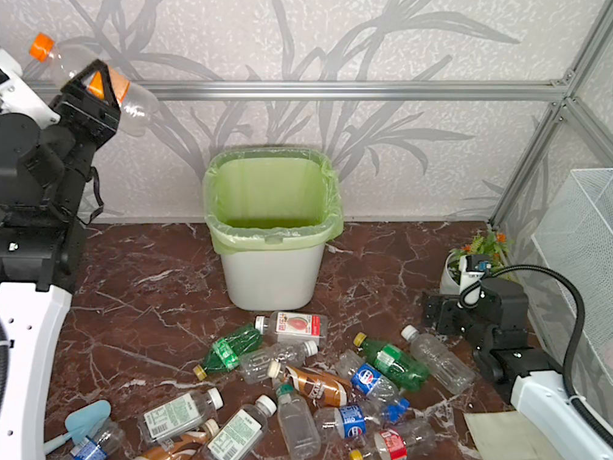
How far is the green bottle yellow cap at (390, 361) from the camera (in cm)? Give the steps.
Edge pixels: (354, 338), (427, 384)
True span ≈ 17.1 cm
Span in the image = √((427 − 354)² + (384 − 338)²) = 86 px
Focal length ≈ 450 px
Depth = focal length × true span ÷ span in the image = 450 × 17.1 ÷ 86 = 89.5 cm
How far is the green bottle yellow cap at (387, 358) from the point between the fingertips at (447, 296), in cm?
17.5
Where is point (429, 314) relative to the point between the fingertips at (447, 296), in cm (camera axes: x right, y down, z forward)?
-6.2, 2.6, -7.4
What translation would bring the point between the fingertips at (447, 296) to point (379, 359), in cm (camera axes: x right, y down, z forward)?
-11.8, 13.4, 5.3
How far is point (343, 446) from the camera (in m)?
0.857
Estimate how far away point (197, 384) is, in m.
0.937
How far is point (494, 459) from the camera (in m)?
0.839
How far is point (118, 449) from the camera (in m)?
0.840
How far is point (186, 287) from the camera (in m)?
1.100
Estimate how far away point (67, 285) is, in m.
0.457
